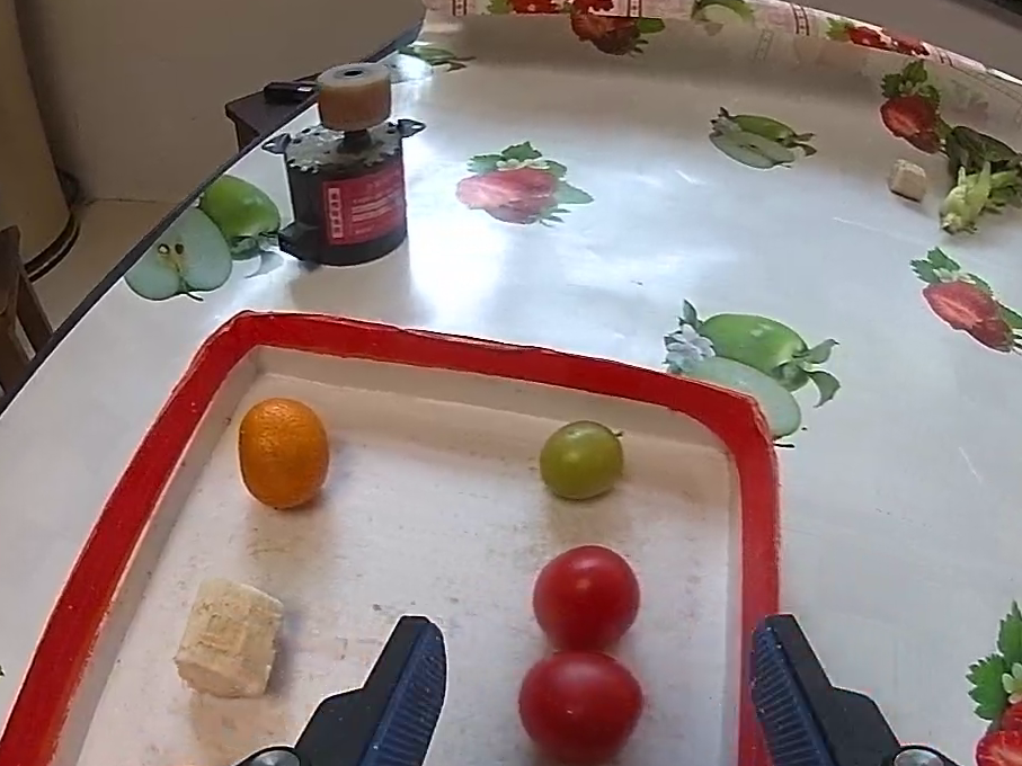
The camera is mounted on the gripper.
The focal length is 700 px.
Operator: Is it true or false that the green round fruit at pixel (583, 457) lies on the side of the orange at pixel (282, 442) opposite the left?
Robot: True
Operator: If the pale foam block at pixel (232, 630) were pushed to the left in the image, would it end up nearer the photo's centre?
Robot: No
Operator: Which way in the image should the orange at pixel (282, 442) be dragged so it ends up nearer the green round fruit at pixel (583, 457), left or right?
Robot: Right
